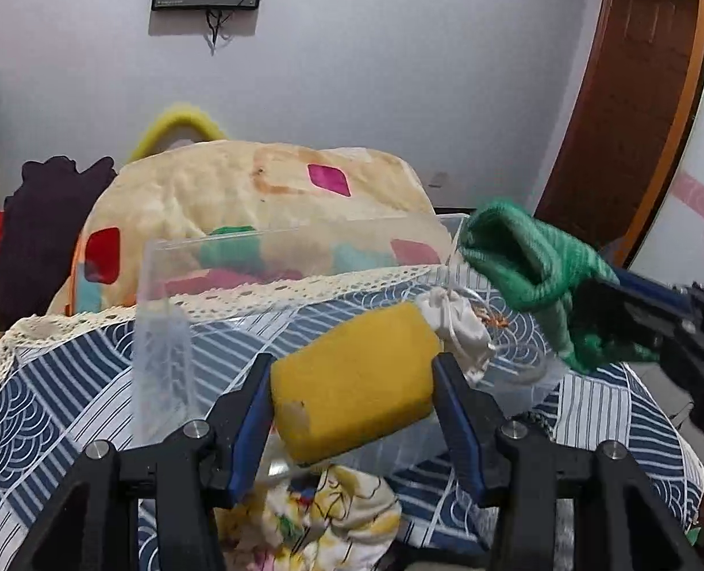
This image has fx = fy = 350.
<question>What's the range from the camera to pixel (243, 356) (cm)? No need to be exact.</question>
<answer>~23 centimeters.</answer>
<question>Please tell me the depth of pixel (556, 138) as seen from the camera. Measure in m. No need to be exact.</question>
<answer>~1.89 meters.</answer>
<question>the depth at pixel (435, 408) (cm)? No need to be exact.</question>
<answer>~10 centimeters.</answer>
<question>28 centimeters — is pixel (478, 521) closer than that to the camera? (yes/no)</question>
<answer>Yes.</answer>
